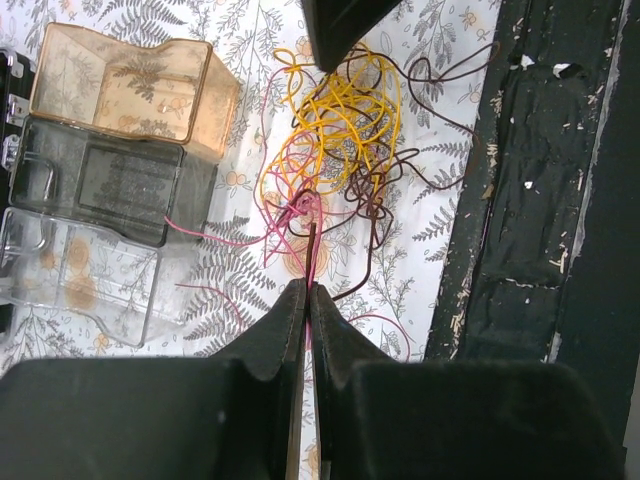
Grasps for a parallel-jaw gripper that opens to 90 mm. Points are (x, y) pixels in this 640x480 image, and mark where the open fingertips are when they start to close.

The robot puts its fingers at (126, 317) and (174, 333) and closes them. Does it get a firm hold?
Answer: No

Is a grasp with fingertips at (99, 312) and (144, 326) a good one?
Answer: Yes

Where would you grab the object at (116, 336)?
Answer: [[108, 295], [130, 356]]

